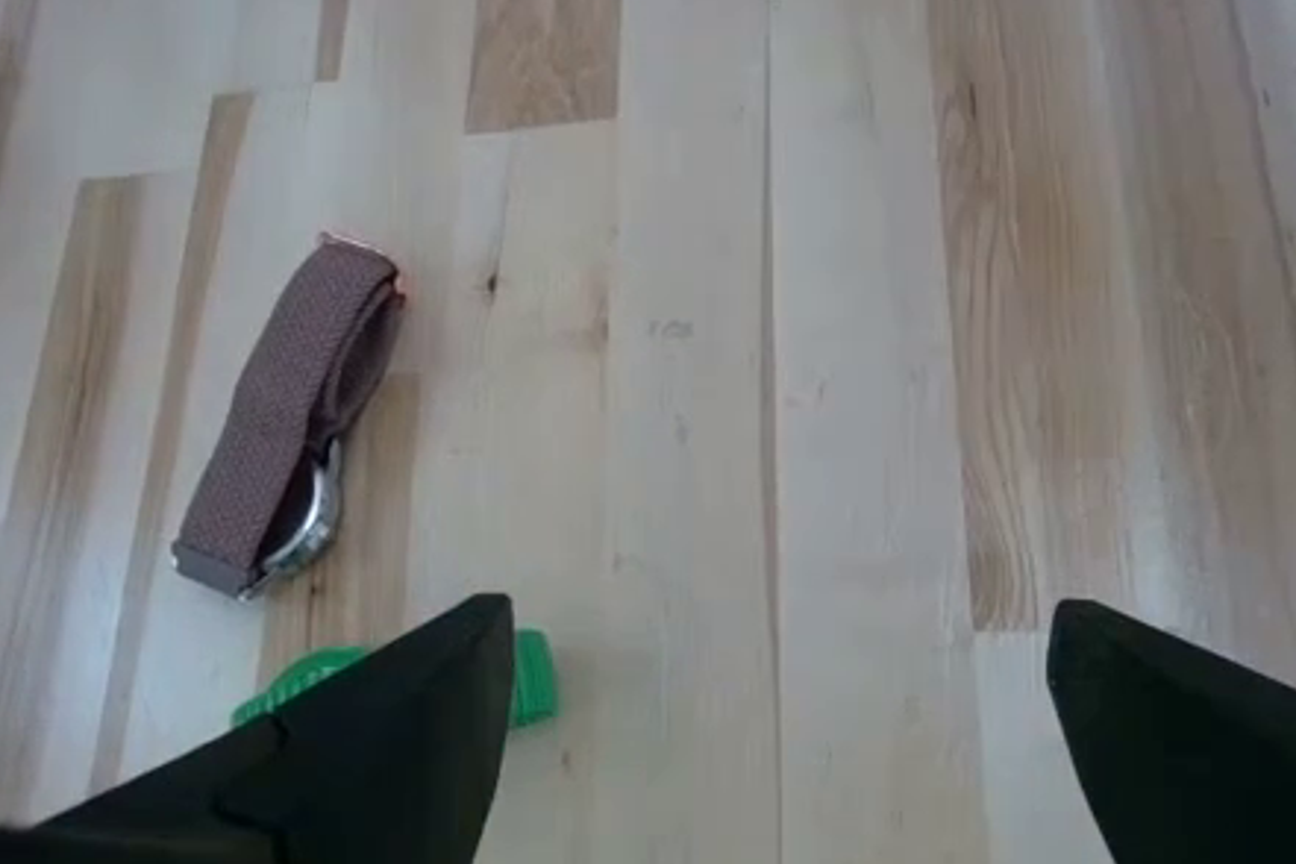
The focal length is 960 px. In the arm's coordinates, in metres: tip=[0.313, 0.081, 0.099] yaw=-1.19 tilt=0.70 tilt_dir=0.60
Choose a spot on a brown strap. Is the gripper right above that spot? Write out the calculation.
Brown strap: at (324, 348)
Spot straight below the gripper: (835, 713)
Gap right in the picture ≈ -0.121 m
Gap up in the picture ≈ 0.088 m
Picture right, in the arm's axes = (cos(yaw), sin(yaw)) = (cos(-1.19), sin(-1.19)) = (0.372, -0.928)
Picture up, in the arm's axes = (-sin(yaw), cos(yaw)) = (0.928, 0.372)
Move = gap right * picture right + gap up * picture up = -0.121 * (0.372, -0.928) + 0.088 * (0.928, 0.372) = (0.037, 0.145) m
Goal = tip + move = (0.313, 0.081) + (0.037, 0.145) = (0.350, 0.226) m
Length of the move = sqrt(0.037^2 + 0.145^2) = 0.150 m
Lined up (within 0.02 m)? 0.150 >= 0.02, so no
